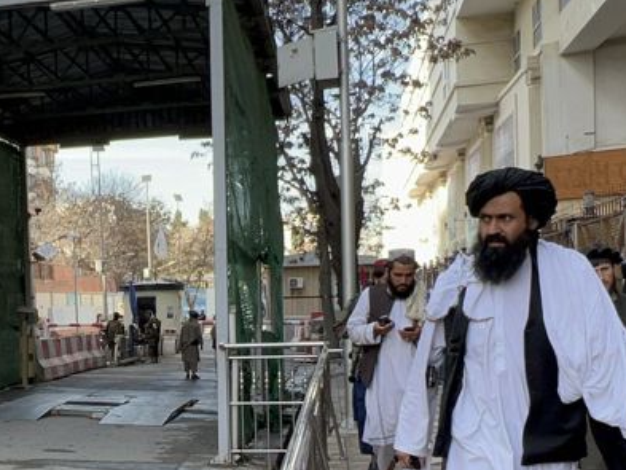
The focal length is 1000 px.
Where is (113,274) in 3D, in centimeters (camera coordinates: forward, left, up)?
(7584, 1543, -306)

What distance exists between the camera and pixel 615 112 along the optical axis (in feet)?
90.2

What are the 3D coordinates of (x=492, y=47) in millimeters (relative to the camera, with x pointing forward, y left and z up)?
(35733, -5667, 6054)

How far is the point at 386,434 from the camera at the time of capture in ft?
25.0

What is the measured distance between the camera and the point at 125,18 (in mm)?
13254

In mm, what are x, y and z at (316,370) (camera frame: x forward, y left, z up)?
(6473, -1, -879)

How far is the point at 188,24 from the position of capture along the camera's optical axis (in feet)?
44.1

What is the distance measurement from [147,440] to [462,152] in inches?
1409

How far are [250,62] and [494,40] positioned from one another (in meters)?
23.9

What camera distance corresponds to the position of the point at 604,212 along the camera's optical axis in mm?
14777

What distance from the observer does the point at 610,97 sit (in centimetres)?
2742

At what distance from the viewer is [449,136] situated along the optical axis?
4194cm

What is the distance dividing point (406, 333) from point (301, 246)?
2313 centimetres

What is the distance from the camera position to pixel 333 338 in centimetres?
1836

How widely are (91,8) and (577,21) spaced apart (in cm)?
1642

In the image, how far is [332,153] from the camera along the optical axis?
22685 millimetres
